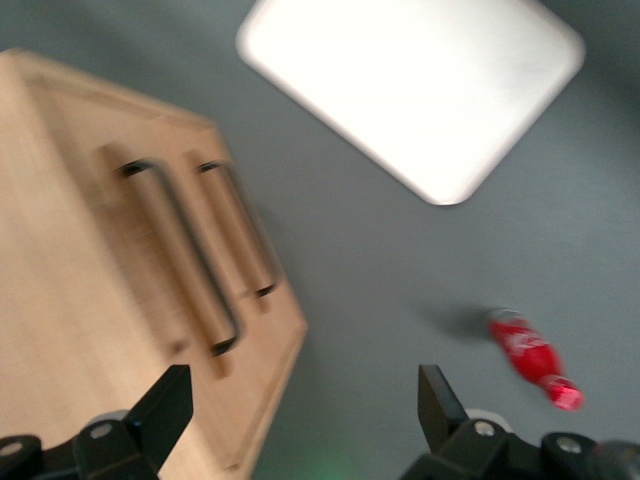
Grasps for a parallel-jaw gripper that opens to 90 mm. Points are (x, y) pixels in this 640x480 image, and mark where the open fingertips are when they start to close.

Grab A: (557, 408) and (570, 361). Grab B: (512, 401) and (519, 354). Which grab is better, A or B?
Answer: A

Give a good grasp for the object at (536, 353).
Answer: [[532, 392], [568, 366]]

